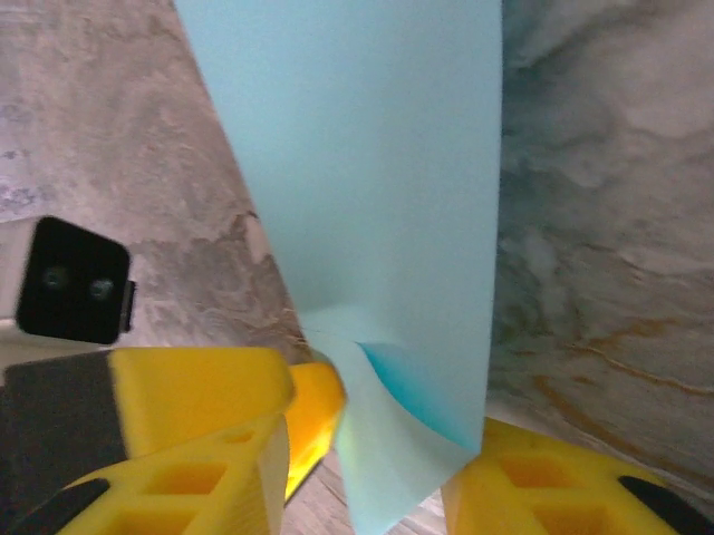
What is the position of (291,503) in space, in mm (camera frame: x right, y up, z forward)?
(-36, -126, 231)

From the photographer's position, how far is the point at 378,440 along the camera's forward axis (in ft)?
0.42

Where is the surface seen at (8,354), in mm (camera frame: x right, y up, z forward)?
(-117, -29, 145)

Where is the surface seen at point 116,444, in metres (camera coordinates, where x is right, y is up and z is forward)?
(-0.050, -0.037, 0.090)

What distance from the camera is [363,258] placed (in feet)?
0.37

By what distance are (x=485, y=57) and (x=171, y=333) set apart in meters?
0.28

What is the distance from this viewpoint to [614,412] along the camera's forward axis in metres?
0.08

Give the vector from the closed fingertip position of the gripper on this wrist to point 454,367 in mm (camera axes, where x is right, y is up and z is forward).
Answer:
(21, 13, 6)

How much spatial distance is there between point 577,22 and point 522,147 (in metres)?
0.02

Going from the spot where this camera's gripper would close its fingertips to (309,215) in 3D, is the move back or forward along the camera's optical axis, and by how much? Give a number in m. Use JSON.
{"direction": "forward", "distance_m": 0.032}

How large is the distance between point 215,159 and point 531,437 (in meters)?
0.14

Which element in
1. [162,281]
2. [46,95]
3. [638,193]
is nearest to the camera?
[638,193]

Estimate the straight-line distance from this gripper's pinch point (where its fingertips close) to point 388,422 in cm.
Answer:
3.0

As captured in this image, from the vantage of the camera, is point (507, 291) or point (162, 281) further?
point (162, 281)

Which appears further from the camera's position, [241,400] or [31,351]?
[31,351]

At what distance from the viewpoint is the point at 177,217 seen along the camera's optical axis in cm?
21.3

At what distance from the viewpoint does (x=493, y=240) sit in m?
0.08

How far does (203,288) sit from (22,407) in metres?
0.12

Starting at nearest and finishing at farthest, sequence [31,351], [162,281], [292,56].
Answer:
[292,56] < [31,351] < [162,281]

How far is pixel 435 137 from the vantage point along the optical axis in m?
0.08

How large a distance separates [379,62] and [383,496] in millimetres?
119

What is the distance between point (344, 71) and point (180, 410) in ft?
0.27

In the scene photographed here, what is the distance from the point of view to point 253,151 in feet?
0.45

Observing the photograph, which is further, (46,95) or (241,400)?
(46,95)

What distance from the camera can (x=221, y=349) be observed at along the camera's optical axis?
10.6cm

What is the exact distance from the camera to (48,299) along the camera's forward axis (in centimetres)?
15.0

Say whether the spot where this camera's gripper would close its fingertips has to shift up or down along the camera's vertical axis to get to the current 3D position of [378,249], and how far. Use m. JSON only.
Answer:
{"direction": "up", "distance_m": 0.040}
